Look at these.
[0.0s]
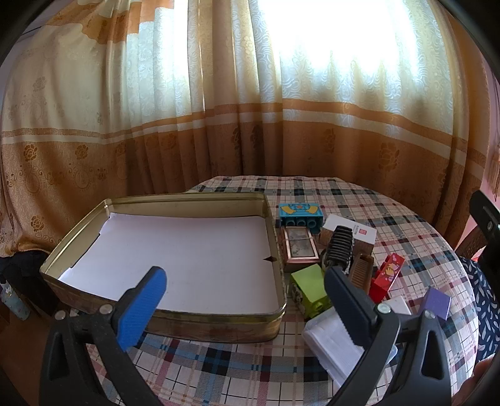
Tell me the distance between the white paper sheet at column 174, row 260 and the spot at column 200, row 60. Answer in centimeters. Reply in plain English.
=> ~69.4 centimeters
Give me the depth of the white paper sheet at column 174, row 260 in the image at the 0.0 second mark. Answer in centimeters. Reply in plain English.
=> I'd estimate 22.3 centimeters.
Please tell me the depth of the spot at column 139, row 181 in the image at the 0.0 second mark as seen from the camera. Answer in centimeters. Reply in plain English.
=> It's 106.9 centimeters away.
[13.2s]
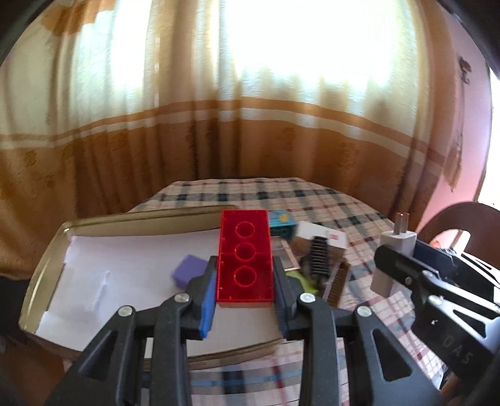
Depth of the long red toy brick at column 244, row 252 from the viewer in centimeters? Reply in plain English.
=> Around 11.4 centimeters.
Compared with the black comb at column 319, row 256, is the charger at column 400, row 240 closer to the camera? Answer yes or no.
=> yes
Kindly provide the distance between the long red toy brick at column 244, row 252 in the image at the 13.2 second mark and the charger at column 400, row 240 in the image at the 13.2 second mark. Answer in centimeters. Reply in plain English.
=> About 10.8 centimeters apart.
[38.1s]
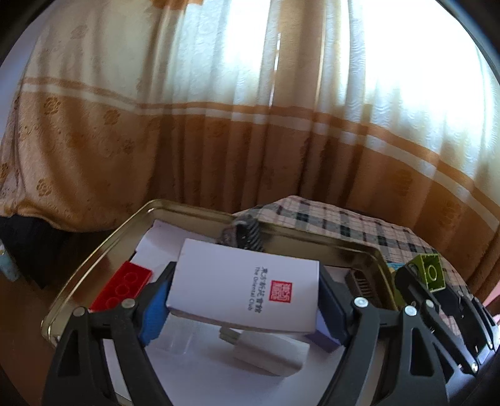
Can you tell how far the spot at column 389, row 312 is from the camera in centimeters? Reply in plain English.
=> Looks like 6.0 centimeters.
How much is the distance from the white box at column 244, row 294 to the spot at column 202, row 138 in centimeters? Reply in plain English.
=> About 84.0 centimeters, straight-line.
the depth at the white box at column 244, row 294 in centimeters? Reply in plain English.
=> That's 8.6 centimeters.
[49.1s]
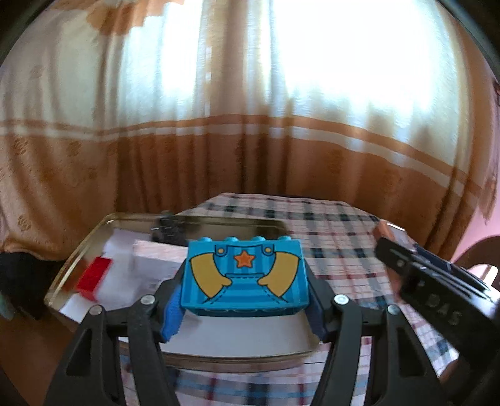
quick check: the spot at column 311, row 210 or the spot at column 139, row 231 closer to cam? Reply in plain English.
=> Closer: the spot at column 139, row 231
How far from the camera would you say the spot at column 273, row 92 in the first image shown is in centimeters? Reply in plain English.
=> Around 47.7 centimeters.
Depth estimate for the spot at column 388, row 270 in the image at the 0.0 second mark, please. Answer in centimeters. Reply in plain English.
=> Maybe 15.3 centimeters.
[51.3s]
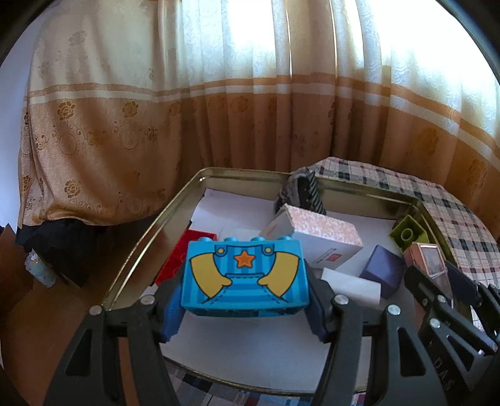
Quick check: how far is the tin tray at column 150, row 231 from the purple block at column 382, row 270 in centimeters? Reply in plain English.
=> Just about 19.9 centimeters.
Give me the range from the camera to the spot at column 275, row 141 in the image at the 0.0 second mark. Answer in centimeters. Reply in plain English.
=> The camera is 54.9 centimeters from the spot at column 275, row 141 in the image at the 0.0 second mark.
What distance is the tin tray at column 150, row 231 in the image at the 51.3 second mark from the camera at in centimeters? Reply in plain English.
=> Roughly 14.2 centimeters.
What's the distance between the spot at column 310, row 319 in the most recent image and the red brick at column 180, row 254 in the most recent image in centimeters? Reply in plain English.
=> My estimate is 11.0 centimeters.
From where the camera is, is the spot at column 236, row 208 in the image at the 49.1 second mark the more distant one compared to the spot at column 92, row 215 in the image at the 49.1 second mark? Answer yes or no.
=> no
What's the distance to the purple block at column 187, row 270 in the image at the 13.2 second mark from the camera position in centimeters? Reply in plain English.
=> That's 19.8 centimeters.
